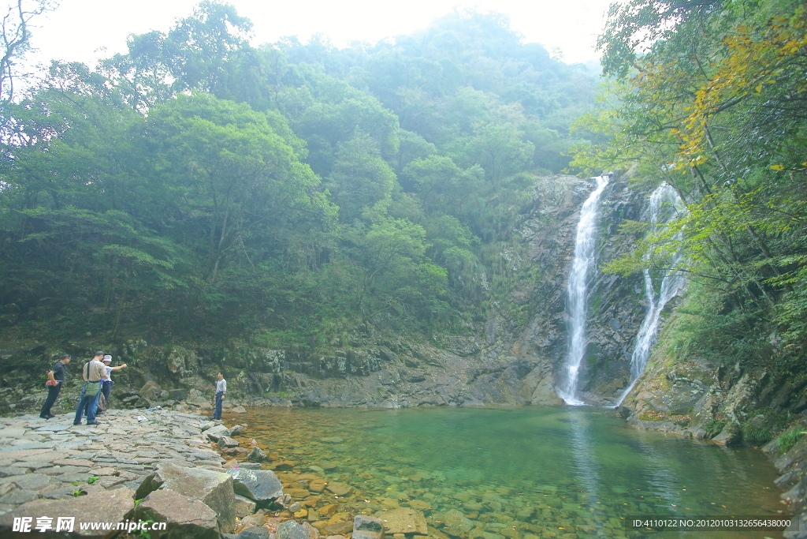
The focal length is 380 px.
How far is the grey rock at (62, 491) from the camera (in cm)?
343.4
